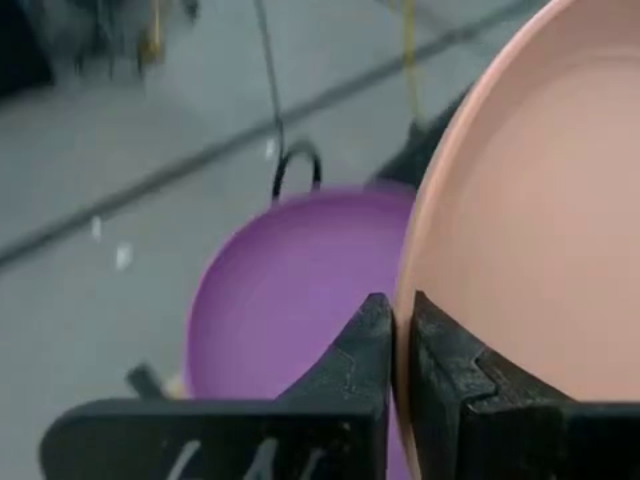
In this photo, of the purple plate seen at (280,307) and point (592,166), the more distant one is the purple plate seen at (280,307).
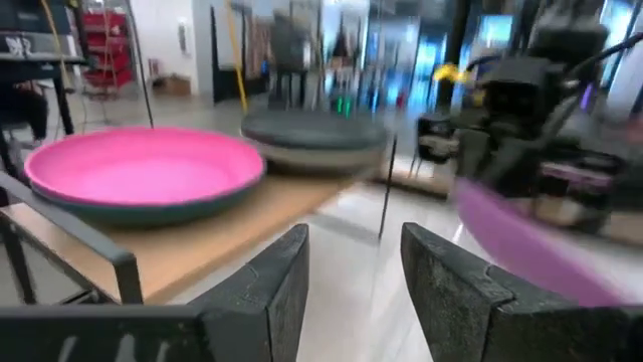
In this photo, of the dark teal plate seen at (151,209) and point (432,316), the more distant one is the dark teal plate seen at (151,209).
